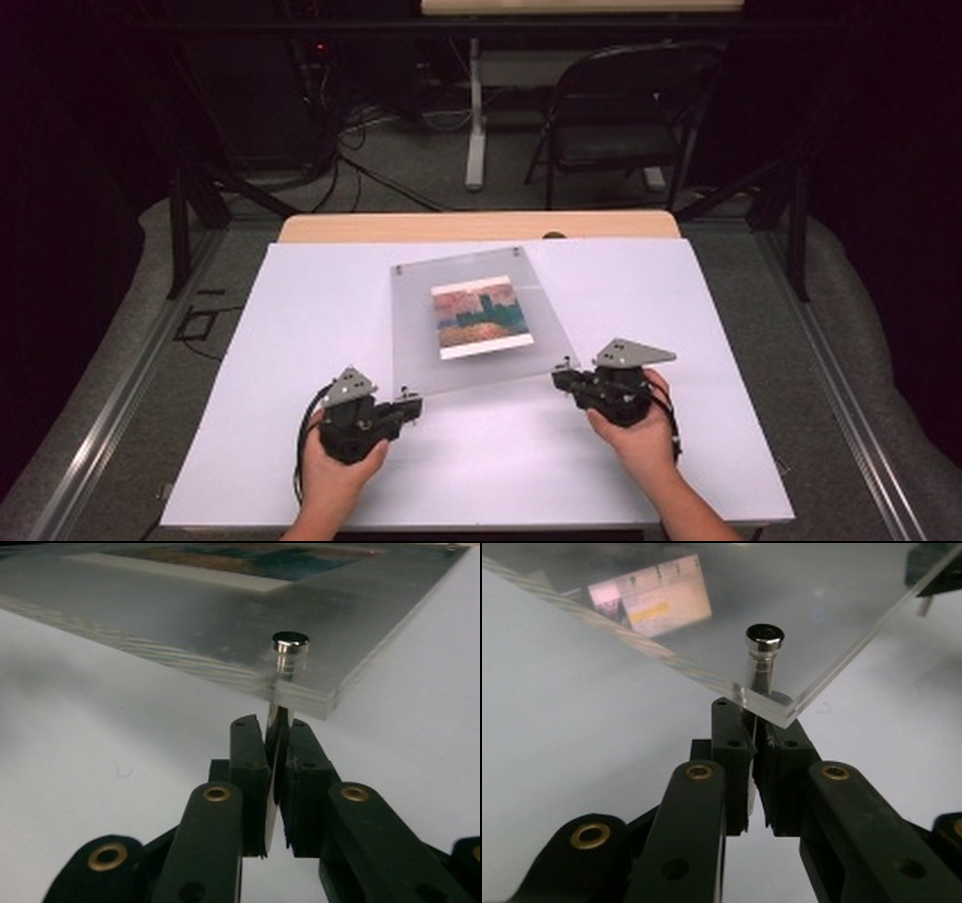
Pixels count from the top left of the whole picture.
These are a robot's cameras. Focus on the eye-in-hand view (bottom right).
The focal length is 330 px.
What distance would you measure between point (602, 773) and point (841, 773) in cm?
11.1

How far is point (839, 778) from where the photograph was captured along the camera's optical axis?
0.072 metres

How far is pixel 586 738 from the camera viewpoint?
6.15 inches

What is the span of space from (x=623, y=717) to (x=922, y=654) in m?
0.260

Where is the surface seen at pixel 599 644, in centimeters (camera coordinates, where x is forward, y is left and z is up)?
(19.3, 7.2, 4.6)

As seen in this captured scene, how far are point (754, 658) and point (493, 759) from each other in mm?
124

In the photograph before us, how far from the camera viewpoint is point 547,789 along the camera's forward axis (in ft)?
0.454

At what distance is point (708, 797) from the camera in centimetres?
6.5

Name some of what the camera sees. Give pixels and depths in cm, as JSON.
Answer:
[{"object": "post", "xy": [764, 656], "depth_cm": 8.4}]

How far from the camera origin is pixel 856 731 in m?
0.206

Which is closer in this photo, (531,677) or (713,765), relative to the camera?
(713,765)

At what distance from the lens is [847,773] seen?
0.241 feet

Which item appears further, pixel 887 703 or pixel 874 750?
pixel 887 703

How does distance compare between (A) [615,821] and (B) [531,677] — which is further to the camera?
(B) [531,677]

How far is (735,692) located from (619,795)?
3.36 inches

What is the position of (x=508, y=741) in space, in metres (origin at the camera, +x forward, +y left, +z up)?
(0.146, 0.095, -0.008)

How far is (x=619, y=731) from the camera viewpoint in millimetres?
163

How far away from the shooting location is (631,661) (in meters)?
0.191
